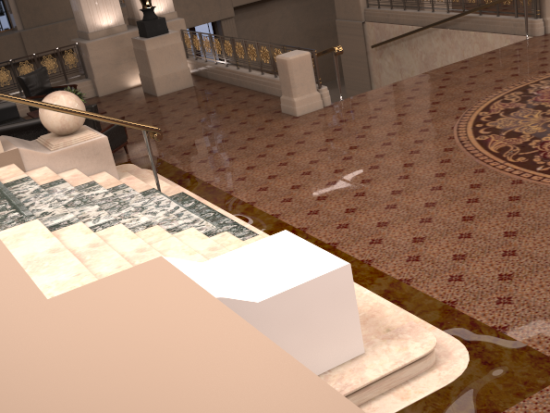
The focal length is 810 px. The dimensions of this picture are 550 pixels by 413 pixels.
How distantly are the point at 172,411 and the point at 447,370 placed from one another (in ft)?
7.28

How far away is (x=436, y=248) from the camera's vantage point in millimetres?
6881

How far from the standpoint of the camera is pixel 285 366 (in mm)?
3801

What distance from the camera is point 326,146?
33.1 feet

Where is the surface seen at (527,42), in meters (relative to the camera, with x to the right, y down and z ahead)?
(4.07, -2.63, 13.27)

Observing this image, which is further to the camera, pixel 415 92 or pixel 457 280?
pixel 415 92

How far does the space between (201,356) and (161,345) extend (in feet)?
0.94

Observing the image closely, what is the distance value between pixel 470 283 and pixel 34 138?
7318mm

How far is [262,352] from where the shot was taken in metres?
3.96

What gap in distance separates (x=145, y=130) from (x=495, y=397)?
200 inches

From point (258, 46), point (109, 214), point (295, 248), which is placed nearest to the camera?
point (295, 248)

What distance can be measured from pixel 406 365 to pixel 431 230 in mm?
2368

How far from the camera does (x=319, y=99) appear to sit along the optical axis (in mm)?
11723

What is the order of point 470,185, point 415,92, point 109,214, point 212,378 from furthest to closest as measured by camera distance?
point 415,92
point 470,185
point 109,214
point 212,378

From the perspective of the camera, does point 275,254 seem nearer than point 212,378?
No

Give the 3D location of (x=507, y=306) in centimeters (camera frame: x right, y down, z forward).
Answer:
(169, 72, 579)

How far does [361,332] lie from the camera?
554 centimetres

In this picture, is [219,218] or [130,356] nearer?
[130,356]

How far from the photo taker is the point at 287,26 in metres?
25.1

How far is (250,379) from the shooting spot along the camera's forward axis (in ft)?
12.3

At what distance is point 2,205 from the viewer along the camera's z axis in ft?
22.9

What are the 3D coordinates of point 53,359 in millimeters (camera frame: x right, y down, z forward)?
(-1169, 807, 4287)

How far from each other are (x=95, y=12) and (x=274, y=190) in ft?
25.6
